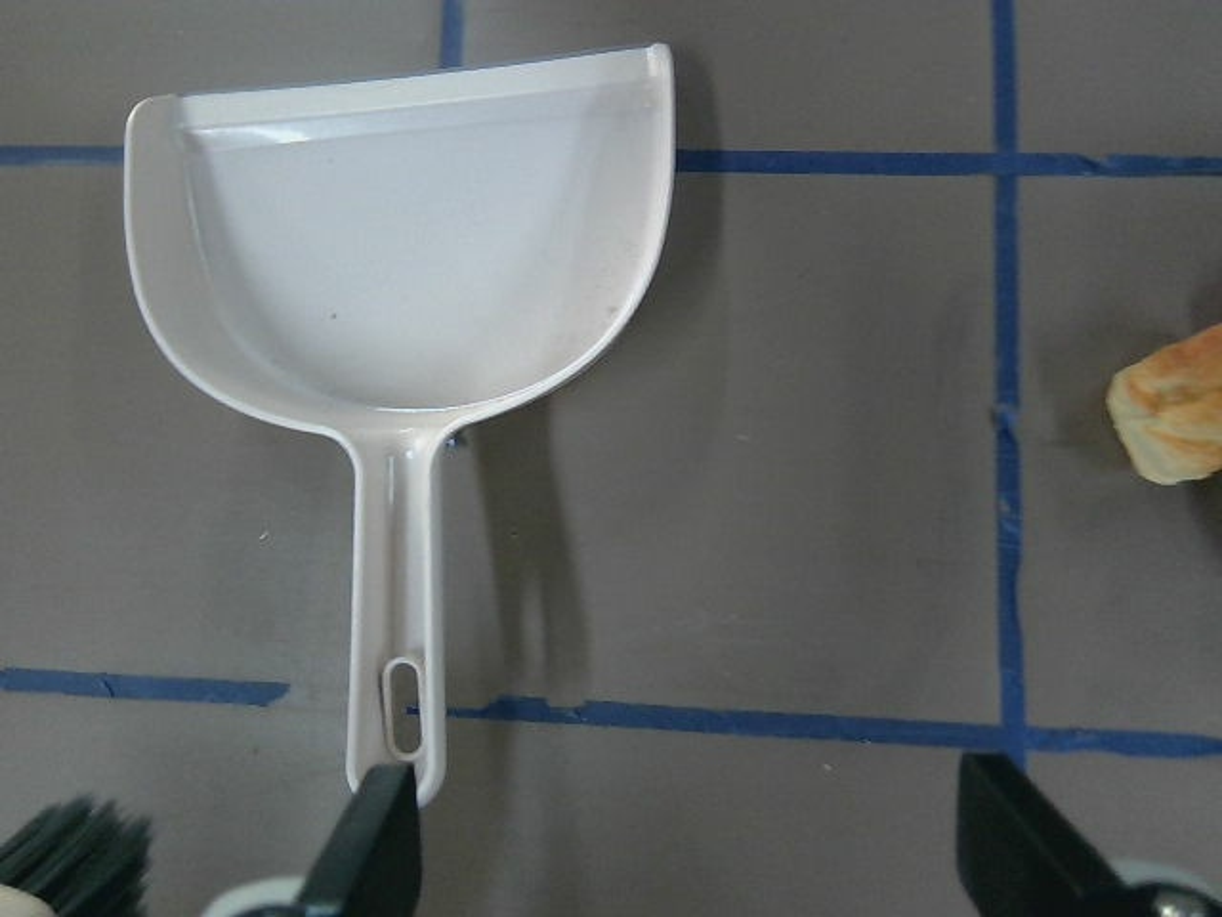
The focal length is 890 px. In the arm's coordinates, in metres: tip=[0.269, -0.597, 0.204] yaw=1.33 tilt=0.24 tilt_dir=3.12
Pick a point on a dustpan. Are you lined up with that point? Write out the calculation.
Dustpan: at (379, 262)
Where the gripper would land: (676, 665)
Offset right in the image: about -0.125 m
Offset up in the image: about 0.173 m
Image right, in the arm's axes = (cos(yaw), sin(yaw)) = (cos(1.33), sin(1.33)) = (0.238, 0.971)
Image up, in the arm's axes = (-sin(yaw), cos(yaw)) = (-0.971, 0.238)
Move = offset right * image right + offset up * image up = -0.125 * (0.238, 0.971) + 0.173 * (-0.971, 0.238) = (-0.198, -0.080) m
Goal = tip + move = (0.269, -0.597) + (-0.198, -0.080) = (0.071, -0.677) m
Distance to move = sqrt((-0.198)^2 + (-0.080)^2) = 0.214 m
Lined up (within 0.02 m)? 0.214 >= 0.02, so no
